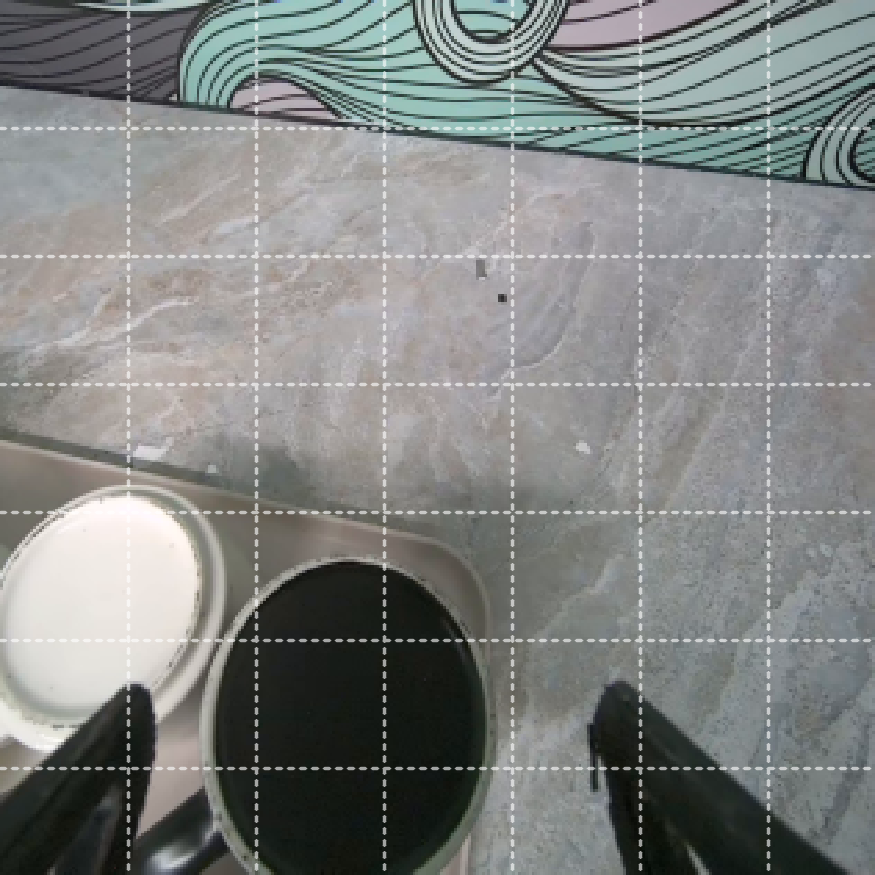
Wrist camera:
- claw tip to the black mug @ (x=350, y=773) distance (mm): 44
